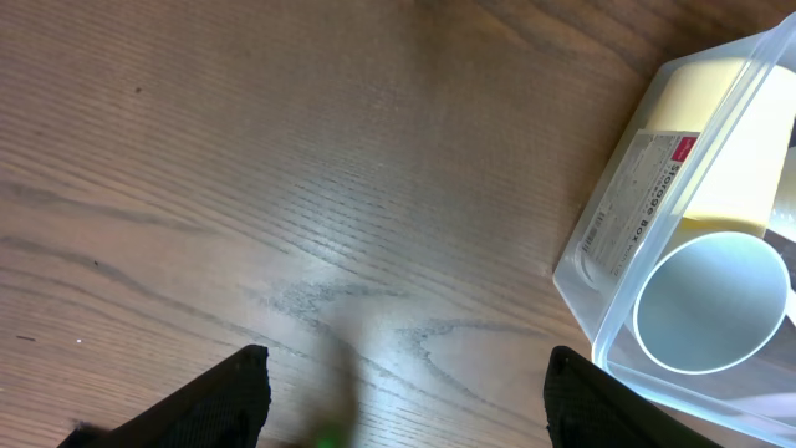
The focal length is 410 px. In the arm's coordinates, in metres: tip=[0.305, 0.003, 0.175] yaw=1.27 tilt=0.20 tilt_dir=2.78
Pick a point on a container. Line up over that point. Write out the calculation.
Container: at (761, 383)
Where the gripper would land: (396, 204)
Gap right in the picture: about 0.283 m
Gap up in the picture: about -0.140 m
Picture right, in the arm's axes = (cos(yaw), sin(yaw)) = (cos(1.27), sin(1.27)) = (0.296, 0.955)
Picture up, in the arm's axes = (-sin(yaw), cos(yaw)) = (-0.955, 0.296)
Move = gap right * picture right + gap up * picture up = 0.283 * (0.296, 0.955) + (-0.140) * (-0.955, 0.296) = (0.217, 0.229) m
New position = tip + move = (0.305, 0.003) + (0.217, 0.229) = (0.522, 0.232) m
Length of the move = sqrt(0.217^2 + 0.229^2) = 0.315 m
Lined up before the move (within 0.02 m)? 0.315 >= 0.02, so no
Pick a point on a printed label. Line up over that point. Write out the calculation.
Printed label: at (659, 149)
Where the gripper would land: (396, 204)
Gap right in the picture: about 0.137 m
Gap up in the picture: about 0.042 m
Picture right, in the arm's axes = (cos(yaw), sin(yaw)) = (cos(1.27), sin(1.27)) = (0.296, 0.955)
Picture up, in the arm's axes = (-sin(yaw), cos(yaw)) = (-0.955, 0.296)
Move = gap right * picture right + gap up * picture up = 0.137 * (0.296, 0.955) + 0.042 * (-0.955, 0.296) = (0.000, 0.143) m
New position = tip + move = (0.305, 0.003) + (0.000, 0.143) = (0.305, 0.146) m
Length of the move = sqrt(0.000^2 + 0.143^2) = 0.143 m
Lined up before the move (within 0.02 m)? 0.143 >= 0.02, so no
